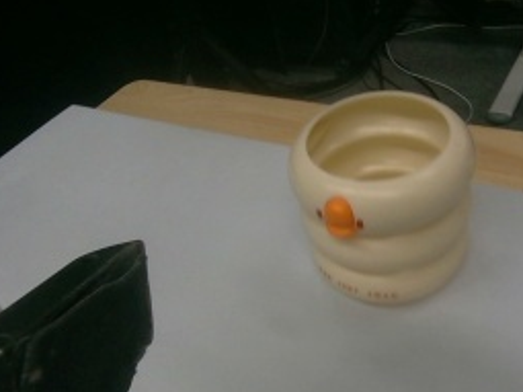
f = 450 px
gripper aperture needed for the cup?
0.091 m
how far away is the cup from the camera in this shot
0.215 m
